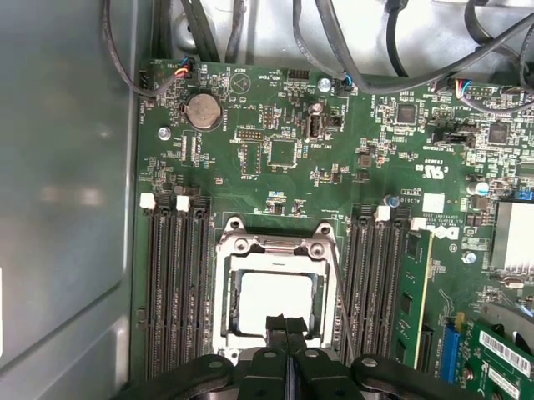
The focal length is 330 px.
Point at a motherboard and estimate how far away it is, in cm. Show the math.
Pixel: (299, 195)
Opposite edges: (135, 221), (528, 238)
Apparent size = √((528 − 135)² + (238 − 221)²) = 393 px
Physical size ≈ 24.3 cm
Depth = focal length × physical size / apparent size = 330 × 24.3 / 393 = 20.4 cm
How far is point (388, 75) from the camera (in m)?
0.213
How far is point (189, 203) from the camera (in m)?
0.195
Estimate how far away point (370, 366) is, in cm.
10.8
